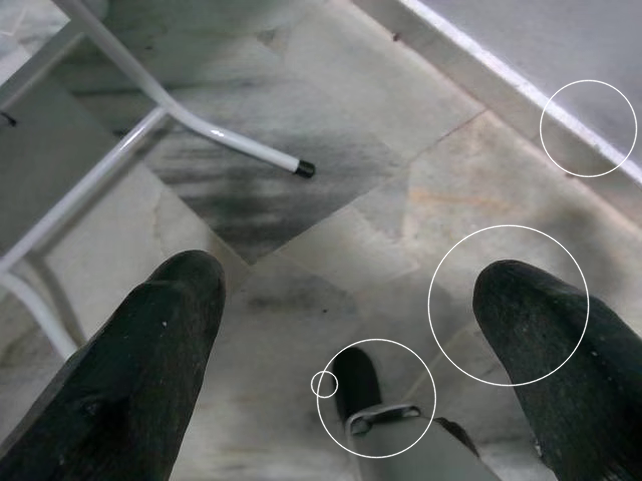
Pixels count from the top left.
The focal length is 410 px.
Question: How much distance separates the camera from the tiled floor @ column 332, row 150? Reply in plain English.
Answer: The depth of the tiled floor @ column 332, row 150 is 72.1 centimeters.

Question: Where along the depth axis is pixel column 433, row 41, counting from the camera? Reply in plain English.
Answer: In this image, the depth of pixel column 433, row 41 is roughly 69.2 centimeters.

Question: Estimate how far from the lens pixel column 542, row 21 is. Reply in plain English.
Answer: Measured from the camera, pixel column 542, row 21 is 52.5 centimeters away.

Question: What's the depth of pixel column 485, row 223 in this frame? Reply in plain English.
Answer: In this image, the depth of pixel column 485, row 223 is roughly 67.7 centimeters.

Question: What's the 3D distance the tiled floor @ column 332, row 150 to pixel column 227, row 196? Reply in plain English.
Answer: The real-world distance between the tiled floor @ column 332, row 150 and pixel column 227, row 196 is approximately 20.2 centimeters.

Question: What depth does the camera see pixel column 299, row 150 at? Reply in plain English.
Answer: Pixel column 299, row 150 sits 72.6 centimeters from the camera.

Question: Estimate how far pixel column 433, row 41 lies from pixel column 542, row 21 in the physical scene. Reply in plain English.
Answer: The straight-line distance between pixel column 542, row 21 and pixel column 433, row 41 is 20.1 centimeters.

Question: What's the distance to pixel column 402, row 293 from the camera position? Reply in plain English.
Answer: The camera sees pixel column 402, row 293 at a depth of 66.3 centimeters.

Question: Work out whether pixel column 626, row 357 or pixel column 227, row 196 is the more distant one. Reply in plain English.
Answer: Of pixel column 626, row 357 and pixel column 227, row 196, the one farther from the camera is pixel column 227, row 196.

